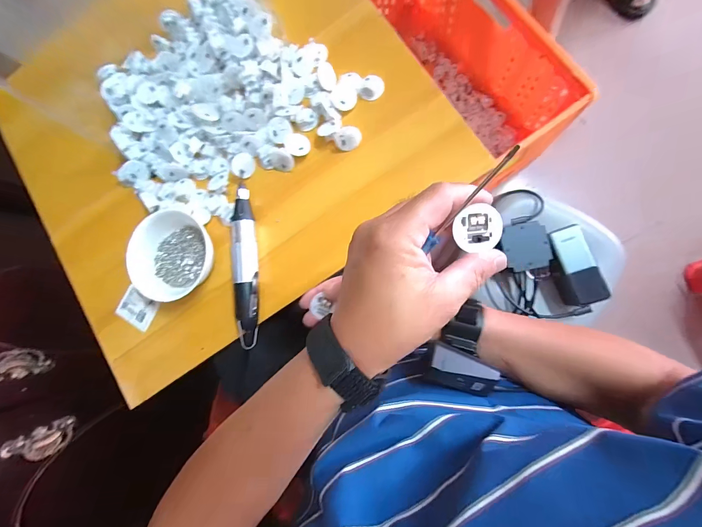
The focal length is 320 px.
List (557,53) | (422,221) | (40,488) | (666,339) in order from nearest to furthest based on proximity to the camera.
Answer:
(422,221)
(40,488)
(557,53)
(666,339)

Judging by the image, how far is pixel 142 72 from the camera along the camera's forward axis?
481 millimetres

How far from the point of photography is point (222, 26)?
440 mm

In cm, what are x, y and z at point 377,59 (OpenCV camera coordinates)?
(3.6, -28.1, 43.4)

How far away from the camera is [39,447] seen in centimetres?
40.9

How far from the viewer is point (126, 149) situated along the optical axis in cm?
44.4

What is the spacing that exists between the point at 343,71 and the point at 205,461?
1.533ft

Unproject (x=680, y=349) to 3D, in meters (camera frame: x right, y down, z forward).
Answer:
(0.874, 0.227, 0.836)

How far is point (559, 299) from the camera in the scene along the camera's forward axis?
555 mm

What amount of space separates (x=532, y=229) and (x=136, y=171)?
2.036 ft

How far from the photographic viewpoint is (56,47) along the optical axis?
1.557ft

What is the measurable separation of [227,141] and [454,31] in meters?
0.709

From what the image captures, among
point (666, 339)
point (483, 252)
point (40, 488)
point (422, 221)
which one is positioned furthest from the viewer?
point (666, 339)

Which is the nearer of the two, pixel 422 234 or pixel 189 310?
pixel 422 234

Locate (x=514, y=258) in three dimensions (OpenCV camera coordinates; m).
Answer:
(0.272, -0.008, 0.527)

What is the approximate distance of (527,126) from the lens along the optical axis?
0.781 m

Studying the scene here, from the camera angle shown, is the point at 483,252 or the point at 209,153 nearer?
the point at 483,252

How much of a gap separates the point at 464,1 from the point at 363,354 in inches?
34.73

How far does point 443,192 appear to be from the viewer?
19.2 centimetres

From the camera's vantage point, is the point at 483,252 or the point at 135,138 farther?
the point at 135,138

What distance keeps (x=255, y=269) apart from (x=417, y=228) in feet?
0.920

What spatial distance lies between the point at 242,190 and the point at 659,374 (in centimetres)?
47.8

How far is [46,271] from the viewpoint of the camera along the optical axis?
1.912 feet
